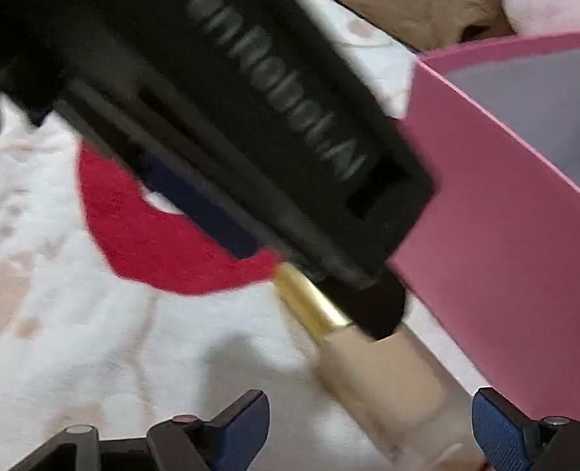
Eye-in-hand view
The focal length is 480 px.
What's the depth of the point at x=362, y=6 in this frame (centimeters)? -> From the lens, the point at x=362, y=6 is about 40.5 cm away.
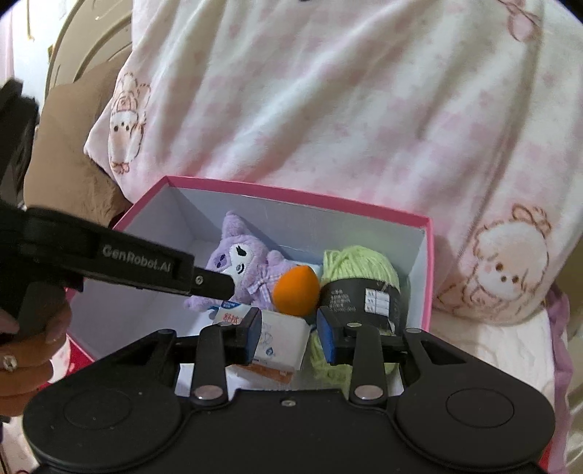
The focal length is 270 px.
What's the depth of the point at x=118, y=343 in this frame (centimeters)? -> From the lens, the point at x=118, y=343 is about 24.9 cm away.
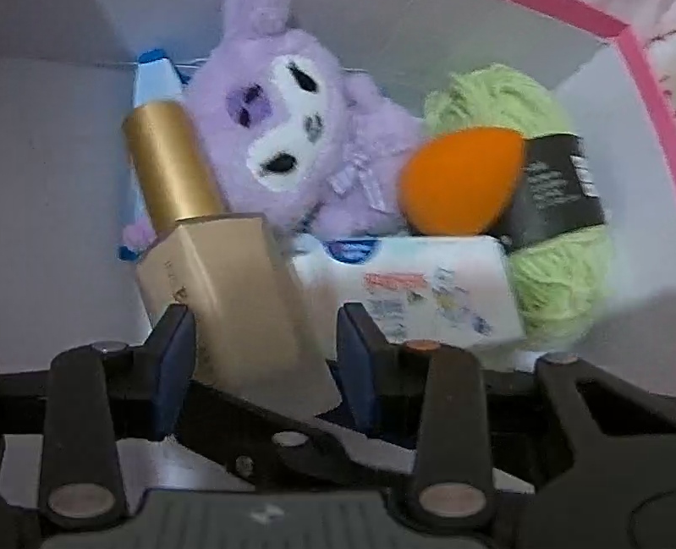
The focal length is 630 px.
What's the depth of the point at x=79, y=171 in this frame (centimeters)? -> From the lens, the point at x=79, y=171 is about 22.0 cm away.
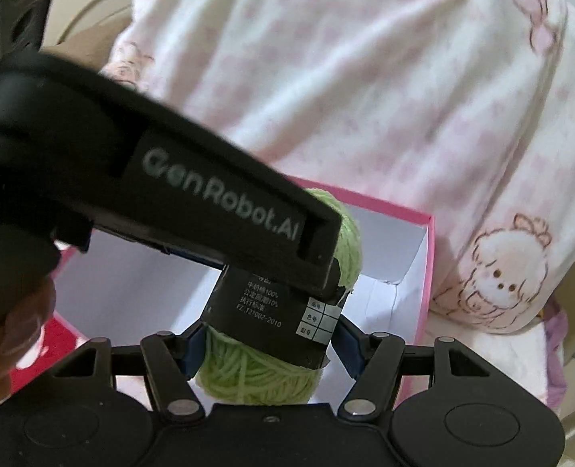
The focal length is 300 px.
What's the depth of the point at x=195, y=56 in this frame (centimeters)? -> From the lens, the point at x=195, y=56 is about 25.7 cm away.
